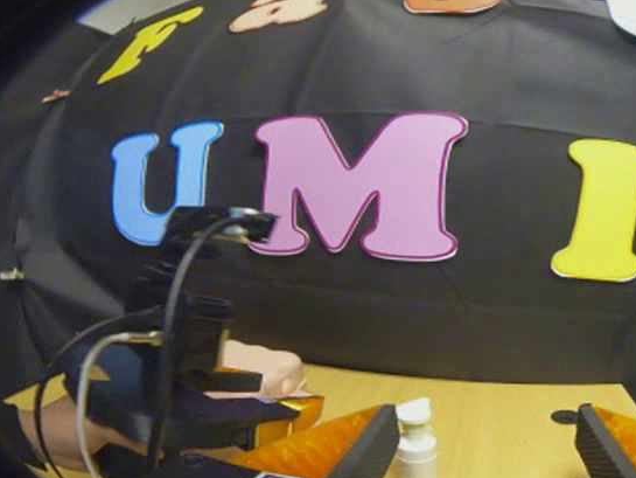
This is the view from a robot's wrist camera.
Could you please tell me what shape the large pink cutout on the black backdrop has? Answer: It is shaped like a capital letter M.
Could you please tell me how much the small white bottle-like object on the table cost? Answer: I'm sorry, but its price can't be determined from the photo.
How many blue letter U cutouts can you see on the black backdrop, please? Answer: Just one.
Depth estimate for the spot at (430, 313), please. Answer: The spot at (430, 313) sits about 551 mm away.
Tell me the distance from the camera to the spot seen at (416, 447). Answer: 262 mm.
How far away from the viewer does the spot at (451, 462) sit? Answer: Looks like 355 mm.
For this image, determine the depth of the spot at (551, 227). Answer: Maybe 443 mm.
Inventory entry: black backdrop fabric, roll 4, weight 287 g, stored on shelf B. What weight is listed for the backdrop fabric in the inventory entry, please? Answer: 287 g
